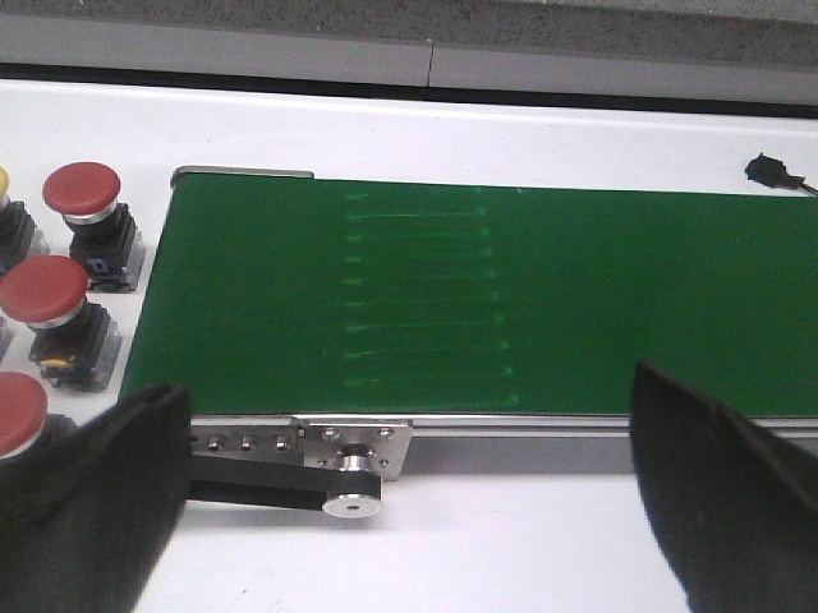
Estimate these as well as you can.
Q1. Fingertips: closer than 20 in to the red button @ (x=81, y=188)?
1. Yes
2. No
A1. 1

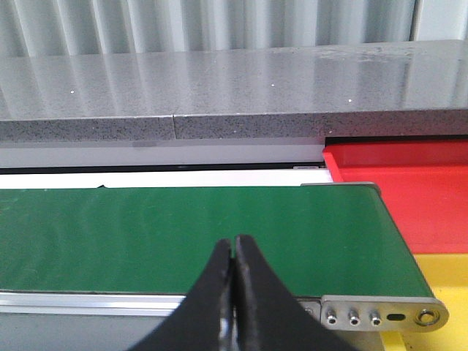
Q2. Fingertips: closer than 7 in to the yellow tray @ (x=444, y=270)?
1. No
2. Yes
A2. 1

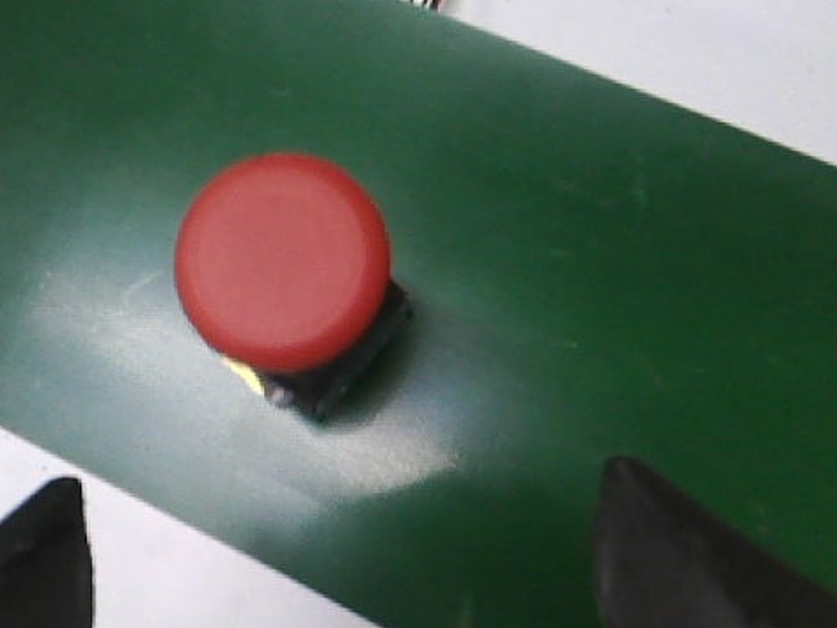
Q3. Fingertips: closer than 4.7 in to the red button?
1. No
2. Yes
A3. 2

